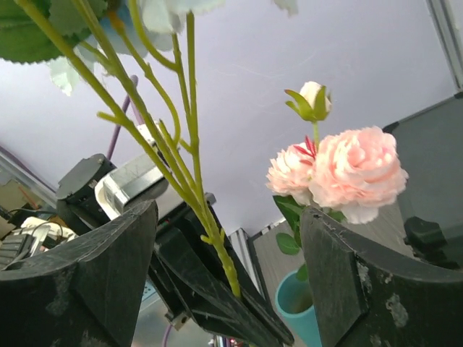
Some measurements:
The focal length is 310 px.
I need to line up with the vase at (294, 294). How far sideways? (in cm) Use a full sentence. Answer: The sideways correction needed to align the end effector with the vase at (294, 294) is 8.7 cm right.
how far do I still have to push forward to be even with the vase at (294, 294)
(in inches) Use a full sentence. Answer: Projected onto the approach axis, the distance from the fingertips to the vase at (294, 294) comes to 2.5 in.
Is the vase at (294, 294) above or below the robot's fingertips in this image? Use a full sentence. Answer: In the image, the vase at (294, 294) is below the robot's fingertips.
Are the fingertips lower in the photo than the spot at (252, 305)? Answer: No.
